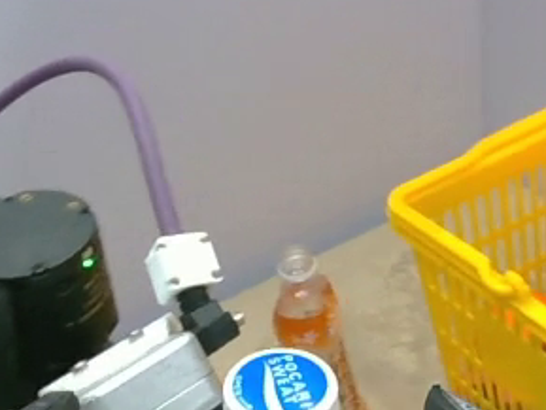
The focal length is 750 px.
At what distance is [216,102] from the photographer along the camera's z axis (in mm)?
840

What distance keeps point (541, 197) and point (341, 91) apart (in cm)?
32.4

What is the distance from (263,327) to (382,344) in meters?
0.143

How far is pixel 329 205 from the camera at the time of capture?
3.167ft

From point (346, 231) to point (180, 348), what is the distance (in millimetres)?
793

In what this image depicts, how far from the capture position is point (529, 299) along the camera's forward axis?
18.21 inches

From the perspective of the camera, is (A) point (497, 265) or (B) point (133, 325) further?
(B) point (133, 325)

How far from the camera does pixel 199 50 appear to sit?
811 mm

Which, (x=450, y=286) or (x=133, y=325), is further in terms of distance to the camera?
(x=133, y=325)

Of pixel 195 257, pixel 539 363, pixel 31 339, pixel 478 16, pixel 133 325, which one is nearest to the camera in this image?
pixel 195 257

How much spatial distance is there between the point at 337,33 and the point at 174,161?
0.770 feet

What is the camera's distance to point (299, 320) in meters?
0.586

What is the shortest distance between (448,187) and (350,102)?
0.342m

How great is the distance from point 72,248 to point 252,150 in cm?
61.9

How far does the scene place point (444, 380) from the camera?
0.728 m

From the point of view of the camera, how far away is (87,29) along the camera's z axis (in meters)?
0.749

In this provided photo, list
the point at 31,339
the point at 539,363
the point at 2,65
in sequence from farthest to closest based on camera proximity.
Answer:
the point at 2,65, the point at 539,363, the point at 31,339

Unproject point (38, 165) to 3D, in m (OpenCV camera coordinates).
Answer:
(-0.242, -0.040, 0.775)

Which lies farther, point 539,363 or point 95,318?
point 539,363

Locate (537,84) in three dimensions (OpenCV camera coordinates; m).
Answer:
(0.313, -0.141, 0.917)

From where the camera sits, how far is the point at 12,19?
0.714 m

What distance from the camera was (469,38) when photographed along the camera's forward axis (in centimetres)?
96.8

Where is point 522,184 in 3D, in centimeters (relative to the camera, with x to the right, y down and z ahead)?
(20.9, -1.6, 63.7)
